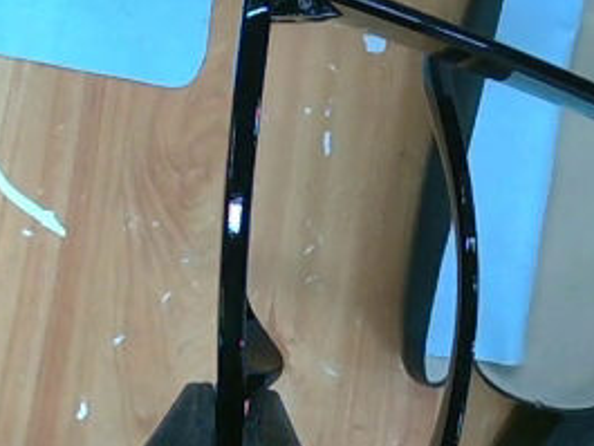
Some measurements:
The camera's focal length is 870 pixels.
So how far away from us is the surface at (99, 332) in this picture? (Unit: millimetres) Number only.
285
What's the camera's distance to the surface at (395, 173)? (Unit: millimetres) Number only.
326
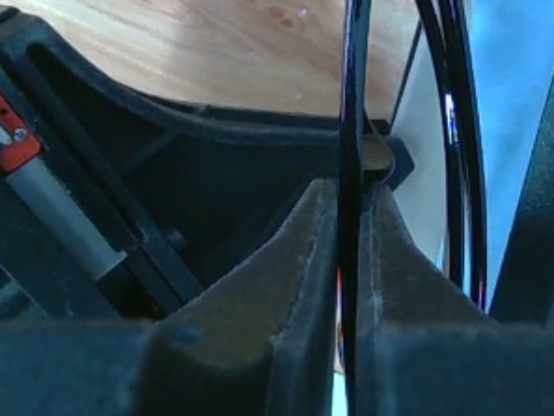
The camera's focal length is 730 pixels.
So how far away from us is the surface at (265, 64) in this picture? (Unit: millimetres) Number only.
250
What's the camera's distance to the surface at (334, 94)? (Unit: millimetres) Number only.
242
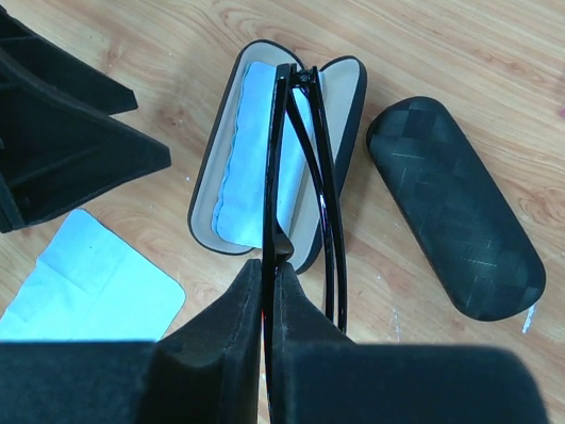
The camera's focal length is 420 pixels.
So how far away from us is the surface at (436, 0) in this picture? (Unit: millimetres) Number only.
322
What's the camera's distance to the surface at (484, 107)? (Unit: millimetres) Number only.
304
